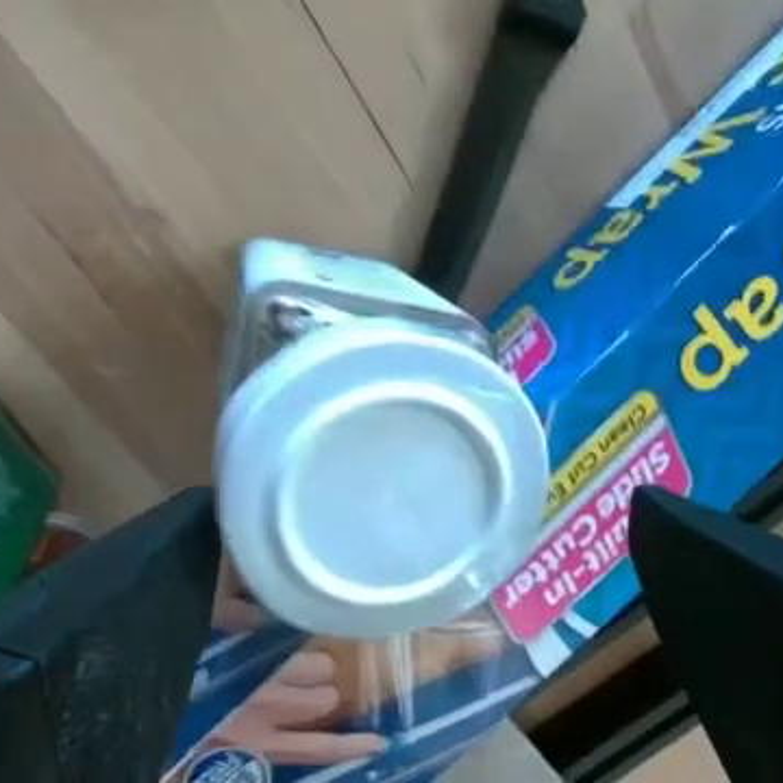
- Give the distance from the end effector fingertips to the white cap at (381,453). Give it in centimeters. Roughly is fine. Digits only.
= 2
